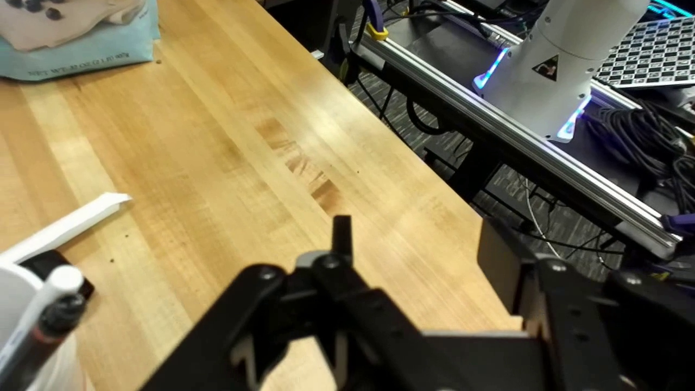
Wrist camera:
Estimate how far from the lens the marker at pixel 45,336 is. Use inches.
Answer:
4.5 inches
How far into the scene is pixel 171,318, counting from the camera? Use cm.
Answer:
26.5 centimetres
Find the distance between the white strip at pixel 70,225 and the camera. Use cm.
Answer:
26.7 centimetres
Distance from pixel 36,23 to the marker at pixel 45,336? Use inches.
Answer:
12.4 inches
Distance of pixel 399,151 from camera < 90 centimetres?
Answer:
Yes
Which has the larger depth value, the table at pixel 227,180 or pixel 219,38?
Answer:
Pixel 219,38
